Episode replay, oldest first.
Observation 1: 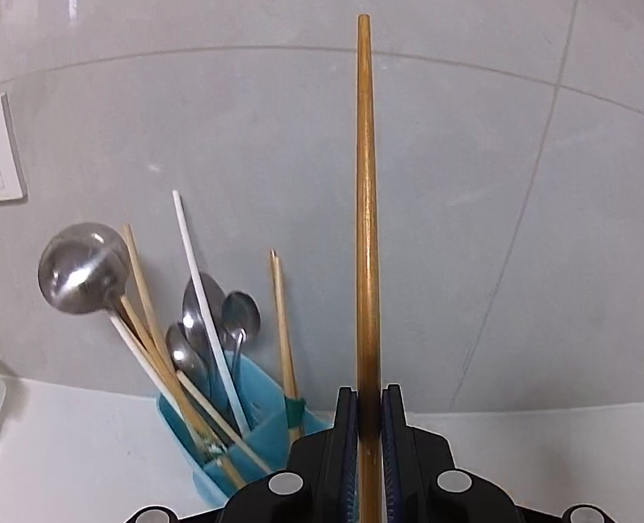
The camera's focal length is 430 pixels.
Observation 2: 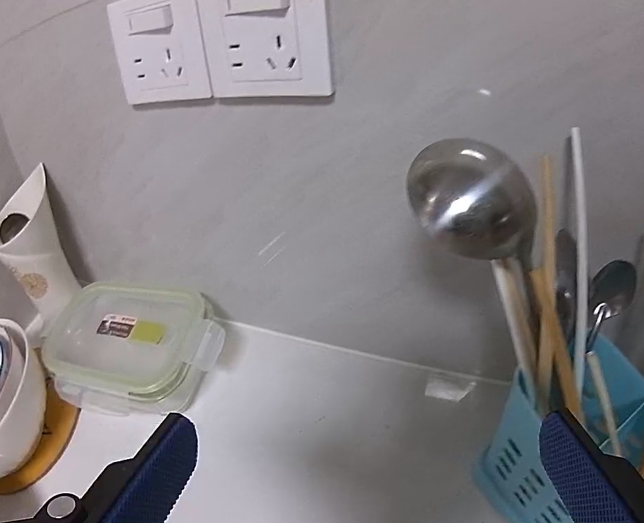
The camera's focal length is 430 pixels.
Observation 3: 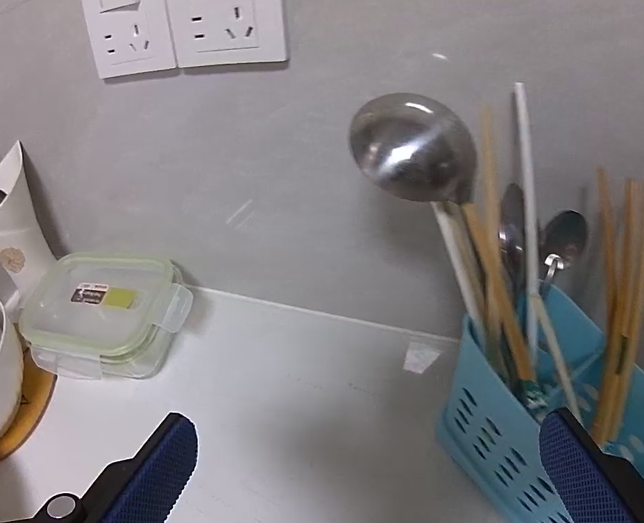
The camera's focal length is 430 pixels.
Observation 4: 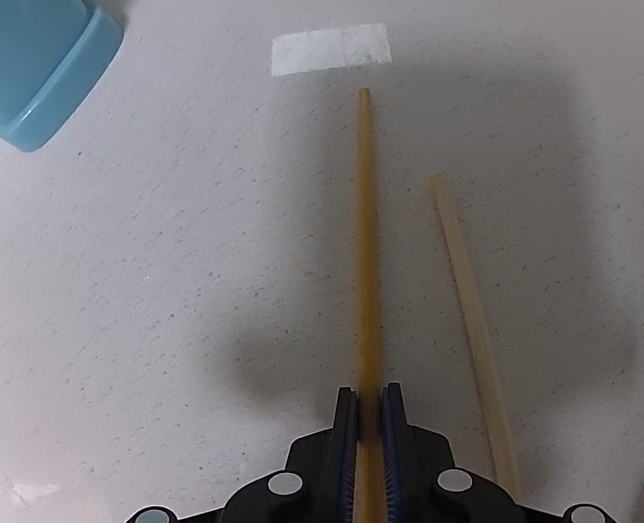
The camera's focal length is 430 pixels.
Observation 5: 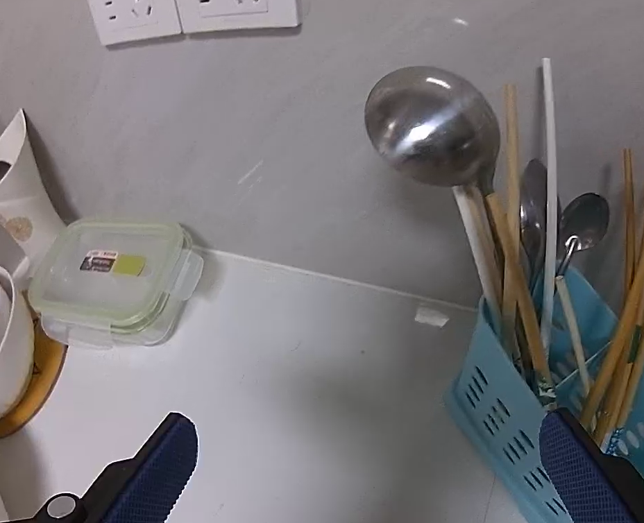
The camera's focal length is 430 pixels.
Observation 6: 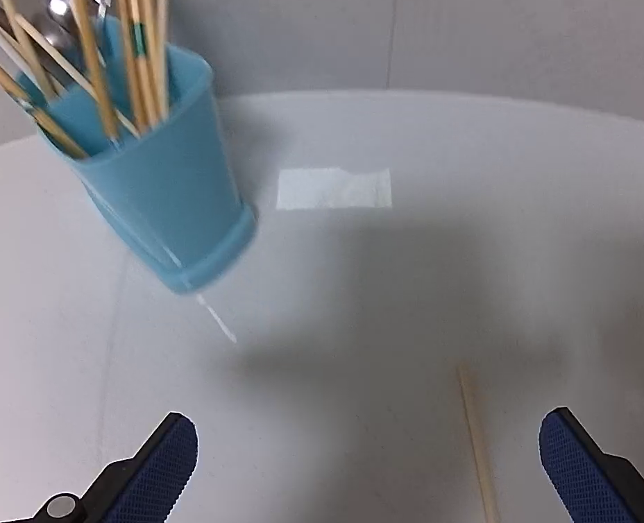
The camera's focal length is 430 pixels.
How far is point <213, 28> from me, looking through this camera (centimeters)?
around 29.5 cm
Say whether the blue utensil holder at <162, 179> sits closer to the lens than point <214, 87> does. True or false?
true
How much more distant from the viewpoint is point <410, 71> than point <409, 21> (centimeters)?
around 4.5 cm
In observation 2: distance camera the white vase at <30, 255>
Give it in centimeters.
around 39.2 cm
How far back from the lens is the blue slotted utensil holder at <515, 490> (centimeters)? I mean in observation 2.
around 23.5 cm
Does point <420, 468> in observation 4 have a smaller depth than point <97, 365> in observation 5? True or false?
true
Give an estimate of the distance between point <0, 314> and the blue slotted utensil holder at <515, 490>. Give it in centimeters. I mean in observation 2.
around 57.6 cm
